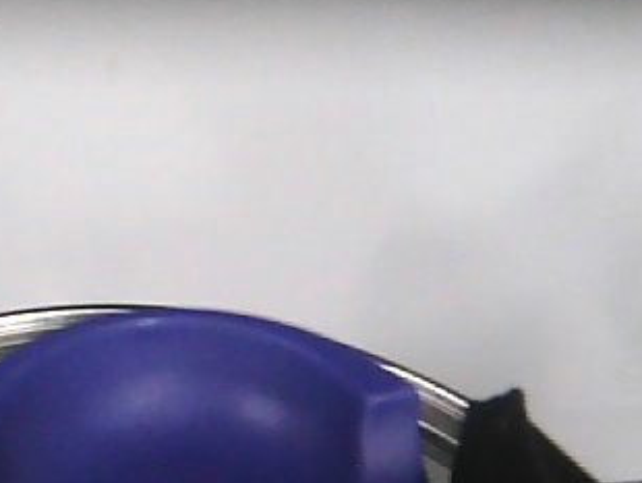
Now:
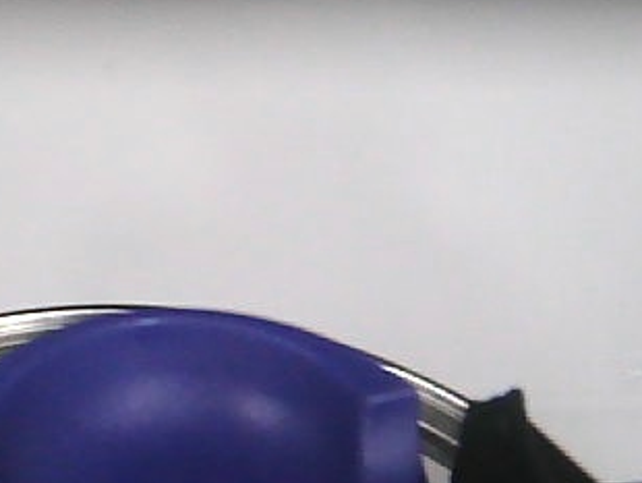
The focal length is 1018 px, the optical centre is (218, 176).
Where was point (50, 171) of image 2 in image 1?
[52, 170]
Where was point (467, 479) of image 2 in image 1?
on the gripper
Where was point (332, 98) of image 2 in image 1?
[334, 97]
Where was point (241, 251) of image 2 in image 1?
[242, 251]
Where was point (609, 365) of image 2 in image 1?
[610, 365]
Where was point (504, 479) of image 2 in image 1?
on the gripper
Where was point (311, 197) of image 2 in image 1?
[313, 197]
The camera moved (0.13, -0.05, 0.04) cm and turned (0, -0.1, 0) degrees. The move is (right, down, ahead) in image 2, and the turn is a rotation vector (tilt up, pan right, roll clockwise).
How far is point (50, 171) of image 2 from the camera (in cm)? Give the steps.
In image 1: (52, 170)
Lens distortion: small
With the camera's turn undone = (52, 170) rotated by (0, 0.1, 0) degrees = (54, 170)
Parallax in x = 54 - 50 = 4 px, too small to triangulate
Depth: about 39.7 cm
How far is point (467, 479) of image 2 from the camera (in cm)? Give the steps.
In image 1: it moves with the camera, so can't triangulate
Depth: about 10.8 cm
